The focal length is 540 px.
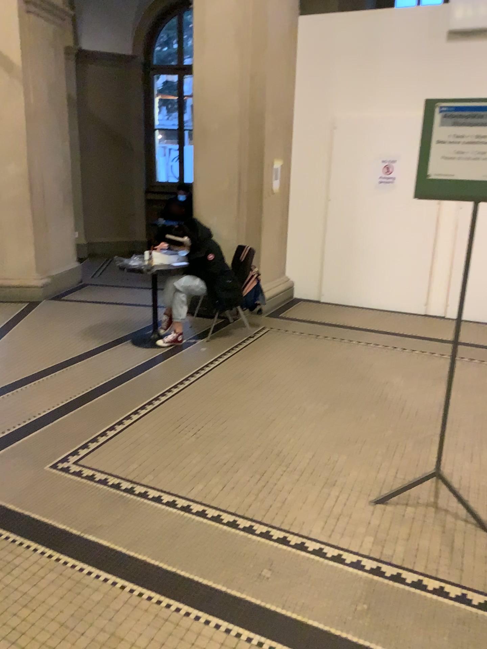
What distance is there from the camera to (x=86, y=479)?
2680 millimetres

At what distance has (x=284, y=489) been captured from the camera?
104 inches

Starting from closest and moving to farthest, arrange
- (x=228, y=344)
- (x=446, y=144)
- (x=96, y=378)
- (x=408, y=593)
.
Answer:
(x=408, y=593), (x=446, y=144), (x=96, y=378), (x=228, y=344)

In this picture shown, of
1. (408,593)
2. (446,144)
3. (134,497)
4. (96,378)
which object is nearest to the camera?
(408,593)

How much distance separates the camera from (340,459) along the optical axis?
2945 mm

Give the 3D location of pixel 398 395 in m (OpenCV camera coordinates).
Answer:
(1.09, 0.55, 3.78)

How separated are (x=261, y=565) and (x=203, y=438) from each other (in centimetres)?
106

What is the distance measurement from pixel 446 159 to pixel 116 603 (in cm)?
214

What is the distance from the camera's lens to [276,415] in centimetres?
344

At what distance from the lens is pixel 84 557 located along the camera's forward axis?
7.05 ft

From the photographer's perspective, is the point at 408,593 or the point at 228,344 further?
the point at 228,344

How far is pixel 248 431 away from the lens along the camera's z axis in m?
3.23

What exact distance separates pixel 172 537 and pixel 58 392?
1.72m

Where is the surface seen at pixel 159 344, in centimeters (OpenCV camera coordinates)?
(-70, 23, 453)

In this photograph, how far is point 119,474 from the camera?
2730 mm

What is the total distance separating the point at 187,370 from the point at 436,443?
199 centimetres

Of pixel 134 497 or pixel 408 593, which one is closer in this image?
pixel 408 593

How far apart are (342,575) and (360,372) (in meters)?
2.23

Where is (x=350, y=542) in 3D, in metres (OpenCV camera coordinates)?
(0.46, 0.95, 2.28)

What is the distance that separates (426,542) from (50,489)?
68.4 inches

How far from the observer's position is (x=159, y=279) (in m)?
4.64

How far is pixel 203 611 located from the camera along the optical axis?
6.24ft

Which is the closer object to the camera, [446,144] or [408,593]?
[408,593]
